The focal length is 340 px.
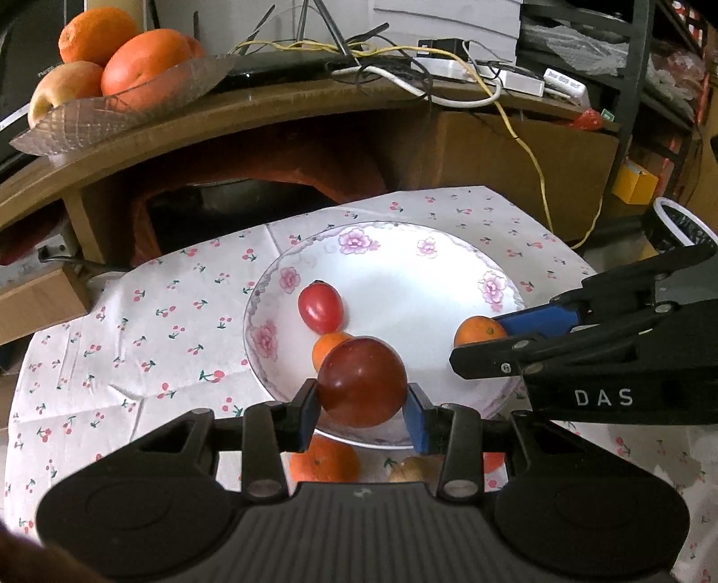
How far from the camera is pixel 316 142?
393mm

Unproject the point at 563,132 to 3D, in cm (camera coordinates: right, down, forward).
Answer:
(31.8, -27.9, 39.6)

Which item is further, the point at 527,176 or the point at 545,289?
the point at 527,176

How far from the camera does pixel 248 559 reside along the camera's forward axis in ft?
0.130

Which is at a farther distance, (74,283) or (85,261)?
(85,261)

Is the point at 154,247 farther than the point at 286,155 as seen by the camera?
No

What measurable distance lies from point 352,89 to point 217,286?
221mm

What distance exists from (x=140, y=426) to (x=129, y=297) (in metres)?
0.135

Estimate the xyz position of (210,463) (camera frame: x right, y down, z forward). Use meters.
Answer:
(-0.038, 0.038, 0.072)

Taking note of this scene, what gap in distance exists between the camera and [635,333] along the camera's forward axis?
87mm

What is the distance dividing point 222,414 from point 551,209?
0.555m

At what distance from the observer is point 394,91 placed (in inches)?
11.15

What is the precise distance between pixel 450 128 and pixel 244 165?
0.246m

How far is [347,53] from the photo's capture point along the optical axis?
36.9cm

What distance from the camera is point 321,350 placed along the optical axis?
0.616 feet

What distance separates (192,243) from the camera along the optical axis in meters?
0.361

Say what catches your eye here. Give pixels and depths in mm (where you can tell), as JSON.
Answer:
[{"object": "small orange", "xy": [327, 349]}, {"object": "wooden shelf", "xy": [287, 112], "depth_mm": 254}, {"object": "dark red plum", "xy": [362, 381], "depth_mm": 129}, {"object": "red tomato", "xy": [320, 307], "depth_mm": 213}, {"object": "white floral plate", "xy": [395, 278], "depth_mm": 262}]

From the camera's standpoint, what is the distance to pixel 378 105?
29.2 cm
